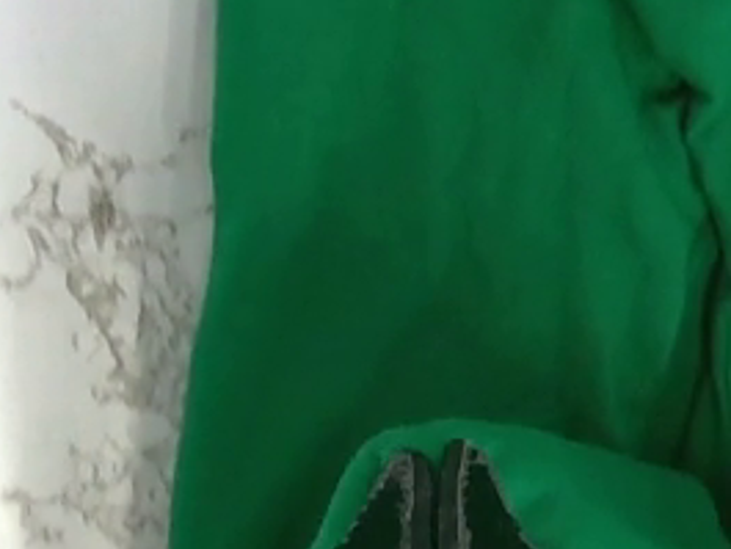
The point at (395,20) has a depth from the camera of 0.21 m.
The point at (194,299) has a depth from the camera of 0.21 m.
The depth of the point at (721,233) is 0.23 m.
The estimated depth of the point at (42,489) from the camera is 0.22 m.
